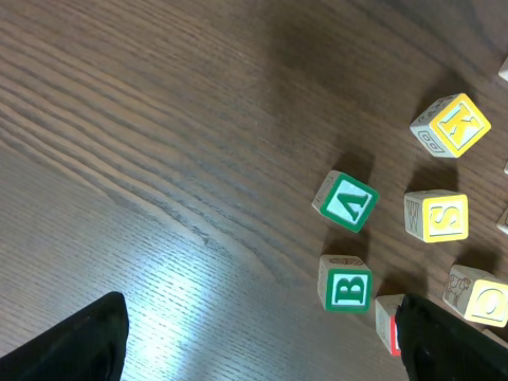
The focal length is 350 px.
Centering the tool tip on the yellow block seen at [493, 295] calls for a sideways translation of 159 mm to the right.
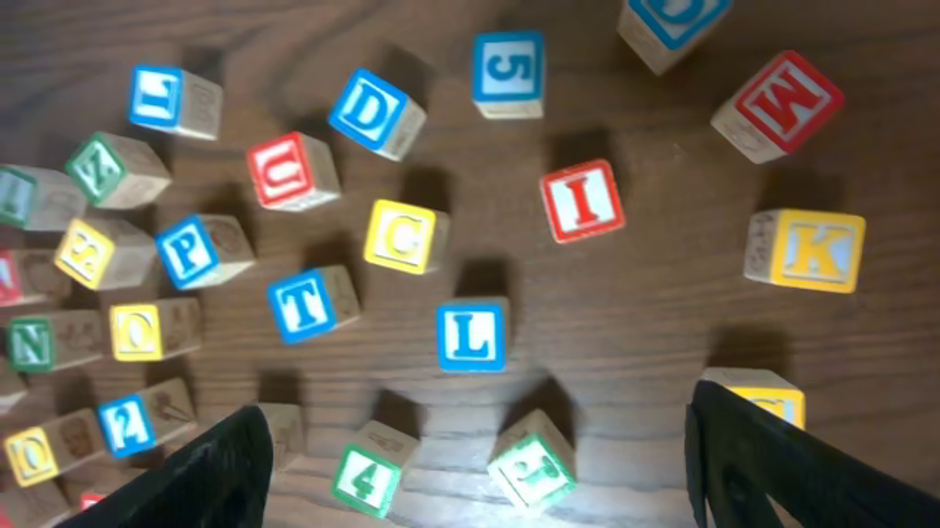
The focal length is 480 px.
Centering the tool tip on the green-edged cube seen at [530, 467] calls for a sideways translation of 29 mm to the right.
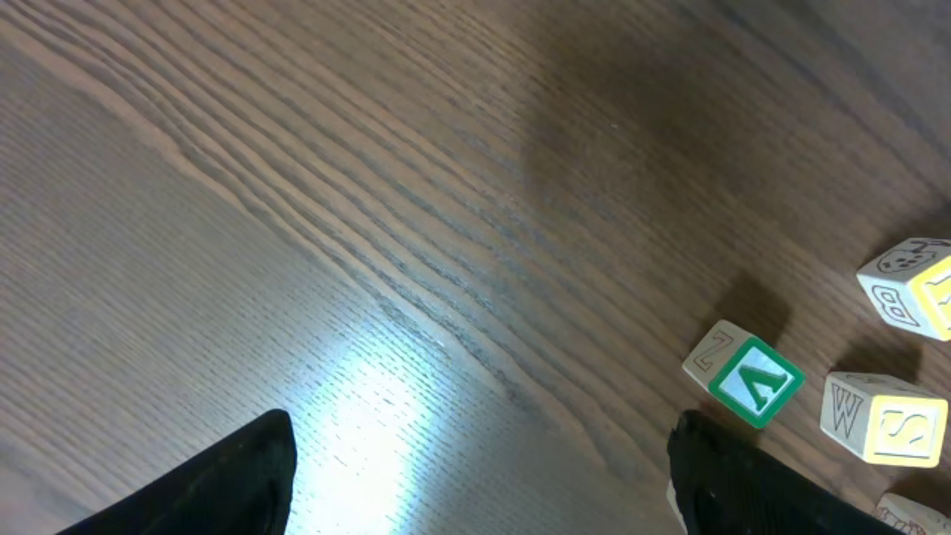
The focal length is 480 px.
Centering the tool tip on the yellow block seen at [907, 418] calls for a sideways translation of 178 mm to the right.
